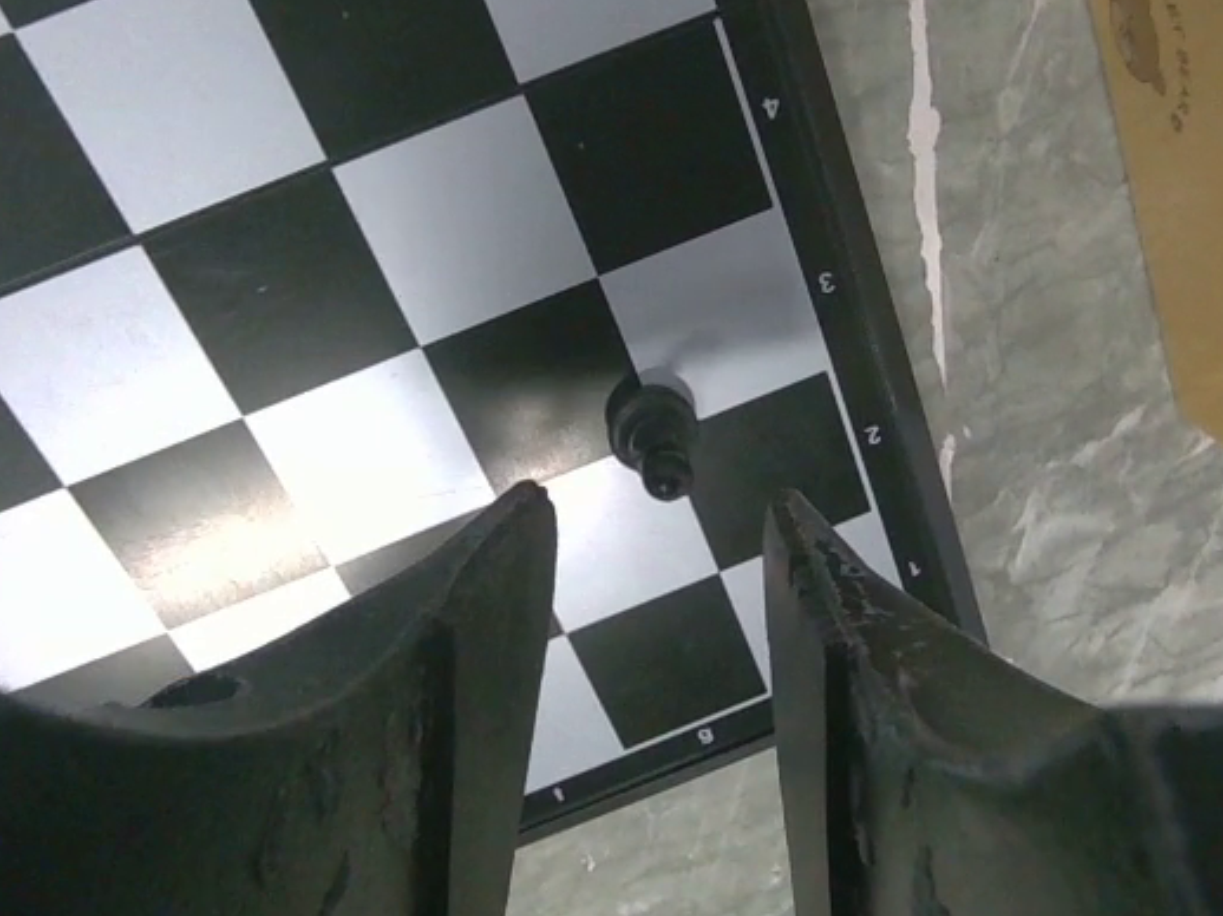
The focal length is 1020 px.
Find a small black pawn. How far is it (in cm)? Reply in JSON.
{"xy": [648, 414], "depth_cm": 17.8}
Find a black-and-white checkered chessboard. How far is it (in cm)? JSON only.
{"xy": [265, 131], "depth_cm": 15.3}
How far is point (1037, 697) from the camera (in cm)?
7.3
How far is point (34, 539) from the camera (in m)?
0.17
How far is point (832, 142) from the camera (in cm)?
16.9
